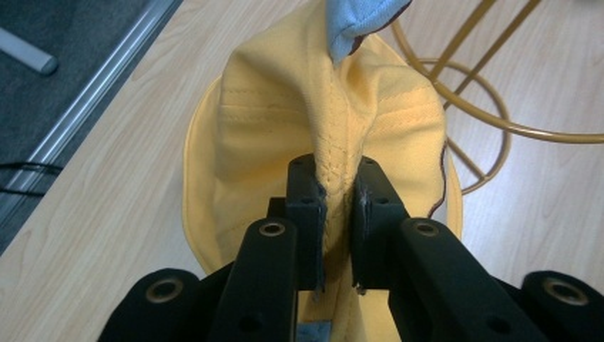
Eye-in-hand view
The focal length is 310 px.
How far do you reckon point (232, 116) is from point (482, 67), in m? They're about 0.318 meters apart.
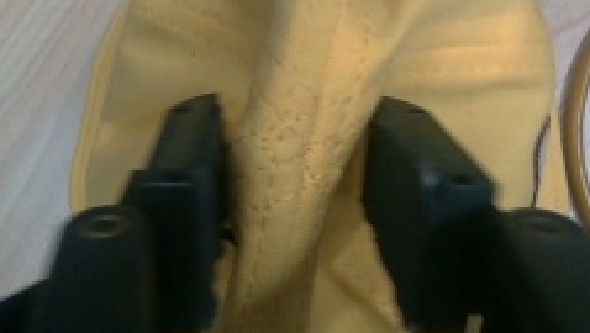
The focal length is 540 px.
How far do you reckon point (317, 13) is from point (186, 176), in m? They're about 0.037 meters apart.
